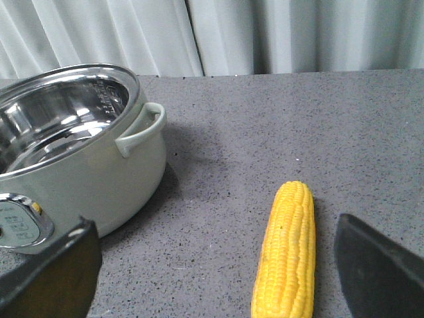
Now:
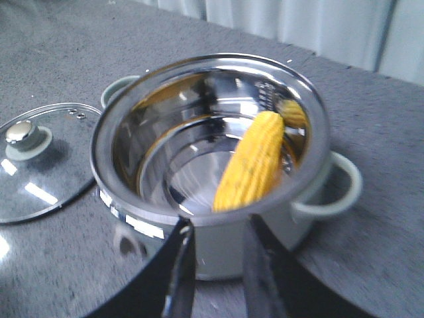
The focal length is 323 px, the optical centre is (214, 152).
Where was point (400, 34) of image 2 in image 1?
[206, 42]
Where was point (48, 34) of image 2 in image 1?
out of view
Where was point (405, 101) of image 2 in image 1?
[226, 87]
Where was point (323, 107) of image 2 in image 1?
[133, 78]
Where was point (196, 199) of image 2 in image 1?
hidden
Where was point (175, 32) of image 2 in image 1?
hidden
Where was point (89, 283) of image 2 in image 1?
out of view
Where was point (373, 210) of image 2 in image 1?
[212, 157]
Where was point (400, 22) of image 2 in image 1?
[201, 32]
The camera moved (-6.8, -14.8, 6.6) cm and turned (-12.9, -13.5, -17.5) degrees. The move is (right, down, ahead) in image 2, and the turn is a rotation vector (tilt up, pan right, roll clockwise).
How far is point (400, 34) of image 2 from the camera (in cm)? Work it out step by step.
Match in image 1: (206, 42)
Lens distortion: small
Without the rotation = (206, 42) rotated by (12.9, 13.5, 17.5) degrees = (337, -37)
Disparity in y = -37 - 34 = -71 px
Pixels from centre = -37 - 152 = -189 px
Depth = (focal length · move down - pixels from centre · move ahead) / disparity = (323 · (-14.8) - (-189) · 6.6) / (-71) = (-4780.4 - (-1247.4)) / (-71) = -3533 / (-71) = 49.8 cm
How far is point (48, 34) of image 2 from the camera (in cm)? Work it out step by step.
Match in image 1: out of view, so can't triangulate
Estimated depth ≈ 78.1 cm
